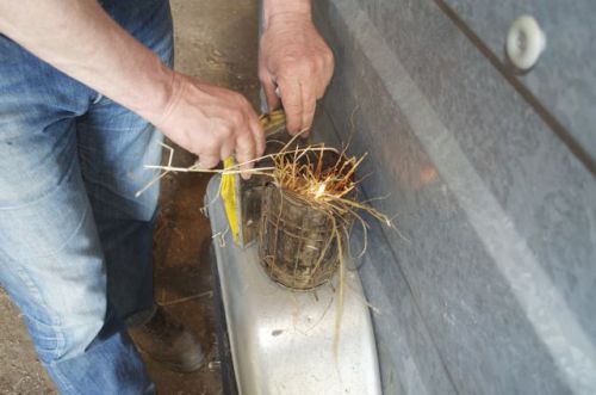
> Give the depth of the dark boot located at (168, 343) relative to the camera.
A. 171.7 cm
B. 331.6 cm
A
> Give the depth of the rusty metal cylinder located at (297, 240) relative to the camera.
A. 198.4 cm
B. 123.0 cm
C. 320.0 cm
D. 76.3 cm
B
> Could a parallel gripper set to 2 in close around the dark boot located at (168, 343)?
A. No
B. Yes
A
